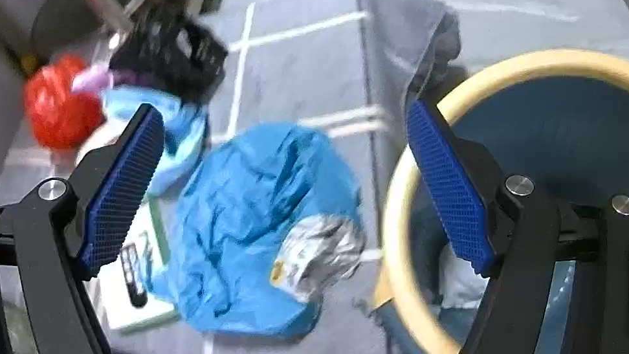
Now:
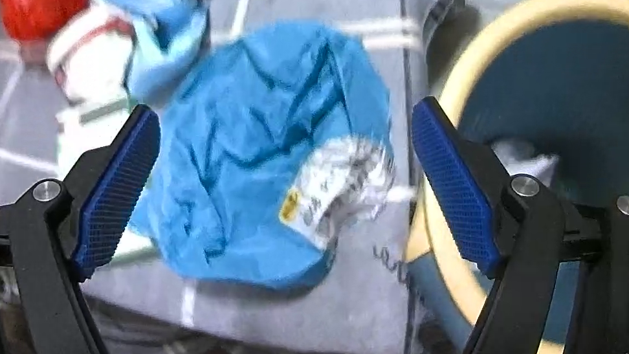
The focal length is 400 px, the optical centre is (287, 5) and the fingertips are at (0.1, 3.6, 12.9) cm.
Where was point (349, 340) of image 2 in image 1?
out of view
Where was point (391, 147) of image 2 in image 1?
[360, 218]
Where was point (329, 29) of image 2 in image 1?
[298, 128]
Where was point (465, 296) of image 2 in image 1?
[425, 334]
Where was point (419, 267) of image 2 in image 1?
[384, 313]
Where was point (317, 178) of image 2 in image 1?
[295, 249]
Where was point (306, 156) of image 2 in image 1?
[287, 232]
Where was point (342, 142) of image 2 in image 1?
[313, 219]
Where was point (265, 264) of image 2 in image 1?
[261, 317]
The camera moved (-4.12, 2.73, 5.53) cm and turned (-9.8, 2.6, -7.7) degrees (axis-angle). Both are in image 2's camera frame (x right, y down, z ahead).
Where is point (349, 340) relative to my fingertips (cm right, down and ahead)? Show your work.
Same point in image 1: out of view, so can't triangulate
Depth ≈ 16.7 cm
Right of the camera ≈ 3.5 cm
Down from the camera ≈ 19.3 cm
From the fingertips = (right, down, depth) − fingertips = (3.5, 19.3, 16.7) − (0.1, 3.6, 12.9) = (3.4, 15.7, 3.8) cm
Would the fingertips close on that exact spot? no
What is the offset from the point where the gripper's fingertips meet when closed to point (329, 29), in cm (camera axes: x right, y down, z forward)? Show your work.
Same point in image 1: (298, 128)
Lens distortion: small
Without the rotation = (298, 128) rotated by (9.8, -2.6, 7.7) degrees = (268, 56)
Shift in x = 268 − 329 = -61 px
Pixels from centre = 268 − 287 = -19 px
Depth = (focal length × move right − pixels from centre × move ahead) / shift = (400 × (-4.12) − (-19) × 5.53) / (-61) = (-1648 − (-105.07)) / (-61) = -1542.93 / (-61) = 25.3 cm
Right of the camera = (x − centre x) × depth / focal length = (329 − 287) × 25.3 / 400 = 2.7 cm
Down from the camera = (y − centre y) × depth / focal length = (29 − 5) × 25.3 / 400 = 1.5 cm
From the fingertips = (right, down, depth) − fingertips = (2.7, 1.5, 25.3) − (0.1, 3.6, 12.9) = (2.6, -2.1, 12.4) cm
Would the fingertips close on that exact spot? no
